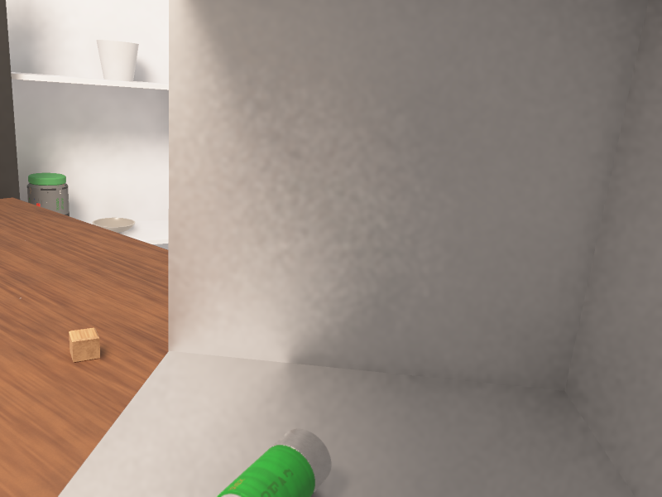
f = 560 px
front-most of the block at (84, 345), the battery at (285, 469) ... The battery
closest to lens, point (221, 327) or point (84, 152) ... Point (221, 327)
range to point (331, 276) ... 43.4 cm
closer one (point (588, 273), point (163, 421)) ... Point (163, 421)
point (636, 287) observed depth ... 35.1 cm
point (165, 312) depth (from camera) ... 57.0 cm
